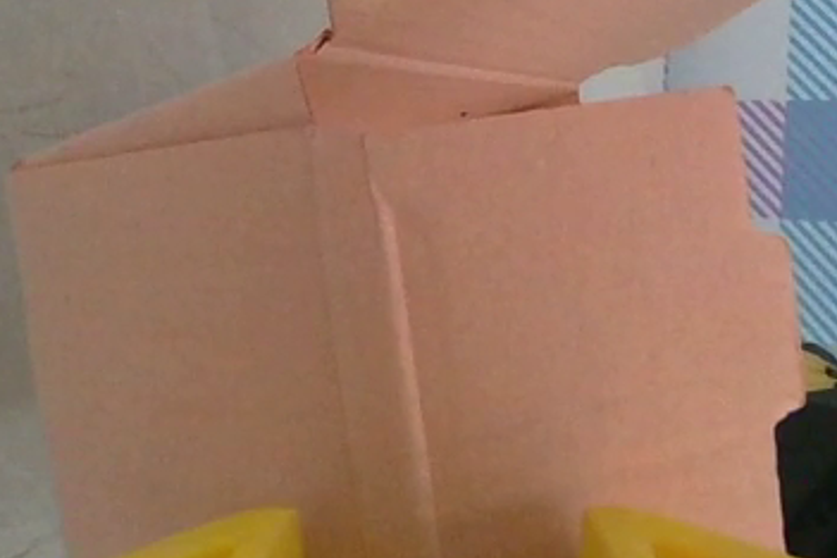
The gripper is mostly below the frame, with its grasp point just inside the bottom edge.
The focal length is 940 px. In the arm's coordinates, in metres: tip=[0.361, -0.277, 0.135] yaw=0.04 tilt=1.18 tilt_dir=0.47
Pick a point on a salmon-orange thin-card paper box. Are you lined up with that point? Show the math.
Salmon-orange thin-card paper box: pixel (394, 292)
Going straight down, the gripper lands at: (440, 555)
Gap right in the picture ≈ -0.003 m
Gap up in the picture ≈ 0.027 m
Picture right, in the arm's axes = (cos(yaw), sin(yaw)) = (cos(0.04), sin(0.04)) = (0.999, 0.040)
Picture up, in the arm's axes = (-sin(yaw), cos(yaw)) = (-0.040, 0.999)
Move = gap right × picture right + gap up × picture up = -0.003 × (0.999, 0.040) + 0.027 × (-0.040, 0.999) = (-0.004, 0.027) m
New position = tip + move = (0.361, -0.277) + (-0.004, 0.027) = (0.357, -0.250) m
Length of the move = √((-0.004)² + 0.027²) = 0.027 m
Lined up (within 0.02 m)? 0.027 ≥ 0.02, so no
